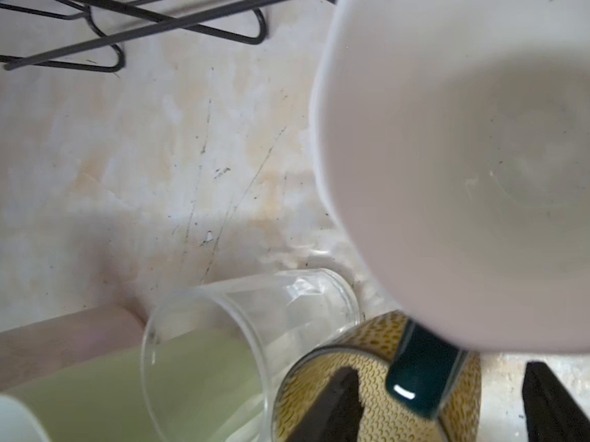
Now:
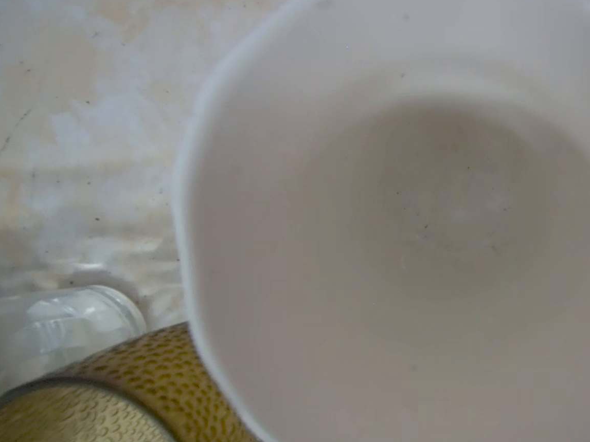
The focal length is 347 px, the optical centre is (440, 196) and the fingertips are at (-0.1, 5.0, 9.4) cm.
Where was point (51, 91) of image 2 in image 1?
[299, 111]
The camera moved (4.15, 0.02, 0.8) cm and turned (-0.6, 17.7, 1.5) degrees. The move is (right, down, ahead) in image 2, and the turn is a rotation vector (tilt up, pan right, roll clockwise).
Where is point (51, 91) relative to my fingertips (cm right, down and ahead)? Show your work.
Same point in image 1: (299, 111)
Lens distortion: small
Without the rotation = (299, 111) rotated by (0.6, -17.7, -1.5) degrees = (147, 95)
Parallax in x = 147 - 51 = 96 px
Pixels from centre = 147 - 440 = -293 px
Depth = (focal length * move right - pixels from centre * move ahead) / parallax = (347 * 4.15 - (-293) * 0.8) / 96 = (1440.05 - (-234.4)) / 96 = 1674.45 / 96 = 17.4 cm
Right of the camera ~ -19.7 cm
Down from the camera ~ -5.0 cm
From the fingertips = (right, down, depth) - fingertips = (-19.7, -5.0, 17.4) - (-0.1, 5.0, 9.4) = (-19.6, -10.0, 8.0) cm
Is that point where the fingertips would close? no
